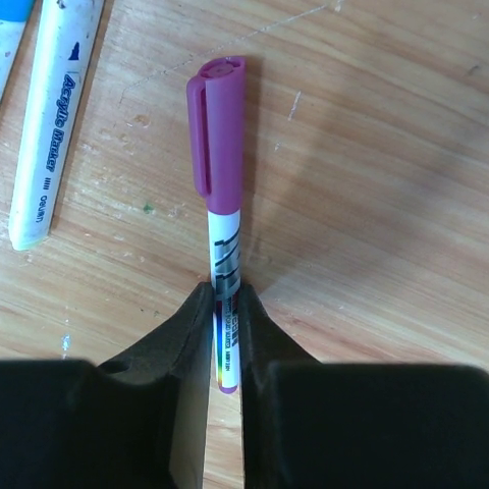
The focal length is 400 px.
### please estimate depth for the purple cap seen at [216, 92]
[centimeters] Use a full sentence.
The camera sees the purple cap seen at [216, 92] at a depth of 9.7 cm.

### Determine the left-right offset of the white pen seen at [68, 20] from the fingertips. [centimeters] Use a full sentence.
Relative to the jaws, the side-to-side position of the white pen seen at [68, 20] is 3.4 cm to the left.

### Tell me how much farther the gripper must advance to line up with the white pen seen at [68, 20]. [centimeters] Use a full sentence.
The gripper's remaining advance to be level with the white pen seen at [68, 20] is 1.6 cm.

